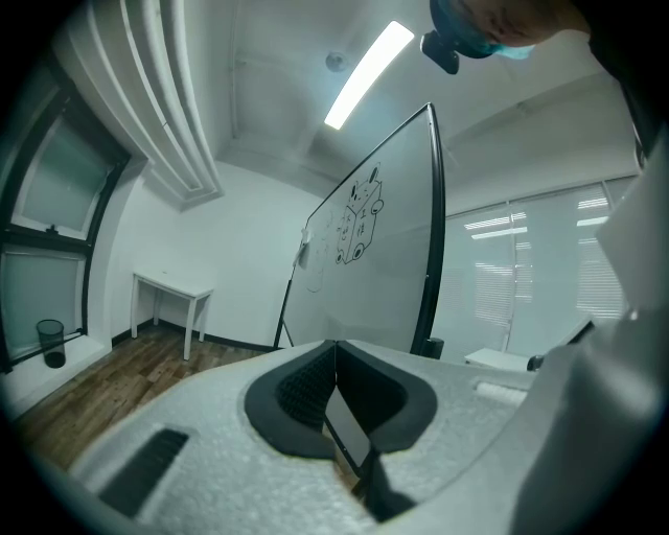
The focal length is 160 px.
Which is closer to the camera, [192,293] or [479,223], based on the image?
[192,293]

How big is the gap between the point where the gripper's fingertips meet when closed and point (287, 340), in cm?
245.7

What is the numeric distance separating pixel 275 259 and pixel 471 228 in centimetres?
264.2

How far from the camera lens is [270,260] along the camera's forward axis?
214.8 centimetres

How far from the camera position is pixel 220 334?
1.812 metres

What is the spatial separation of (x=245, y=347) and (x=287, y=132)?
350.4 cm

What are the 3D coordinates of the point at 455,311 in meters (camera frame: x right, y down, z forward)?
(1.390, 0.545, 1.523)

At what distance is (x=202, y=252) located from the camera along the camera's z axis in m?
1.763

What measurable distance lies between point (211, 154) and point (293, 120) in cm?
134.6

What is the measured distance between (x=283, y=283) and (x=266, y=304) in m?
0.392

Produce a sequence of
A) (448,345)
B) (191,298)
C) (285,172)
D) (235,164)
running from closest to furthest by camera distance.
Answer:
(191,298), (448,345), (235,164), (285,172)

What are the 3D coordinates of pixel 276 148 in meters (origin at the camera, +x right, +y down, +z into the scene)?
(-1.016, -2.033, 2.307)

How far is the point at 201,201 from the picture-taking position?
5.740ft

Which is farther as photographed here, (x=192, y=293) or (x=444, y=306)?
(x=444, y=306)

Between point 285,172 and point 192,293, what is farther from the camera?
point 285,172

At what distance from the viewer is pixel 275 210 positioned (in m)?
2.199

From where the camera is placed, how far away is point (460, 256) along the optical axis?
1634mm

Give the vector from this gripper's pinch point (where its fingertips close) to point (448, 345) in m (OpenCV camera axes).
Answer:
(1.297, 0.870, 1.347)

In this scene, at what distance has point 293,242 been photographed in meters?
2.286

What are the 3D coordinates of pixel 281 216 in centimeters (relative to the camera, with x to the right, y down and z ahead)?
(-78.8, -71.7, 223.4)

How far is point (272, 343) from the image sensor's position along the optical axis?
6.899ft

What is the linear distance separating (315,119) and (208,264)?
99.92 inches

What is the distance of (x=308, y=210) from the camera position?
94.95 inches

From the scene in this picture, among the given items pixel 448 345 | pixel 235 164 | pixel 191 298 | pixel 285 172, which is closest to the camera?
pixel 191 298

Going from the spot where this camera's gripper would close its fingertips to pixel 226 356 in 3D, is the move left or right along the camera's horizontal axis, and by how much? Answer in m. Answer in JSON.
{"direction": "left", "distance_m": 1.346}

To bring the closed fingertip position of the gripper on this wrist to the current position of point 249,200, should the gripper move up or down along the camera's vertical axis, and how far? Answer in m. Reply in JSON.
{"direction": "up", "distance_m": 0.998}

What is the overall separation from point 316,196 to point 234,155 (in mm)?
1558
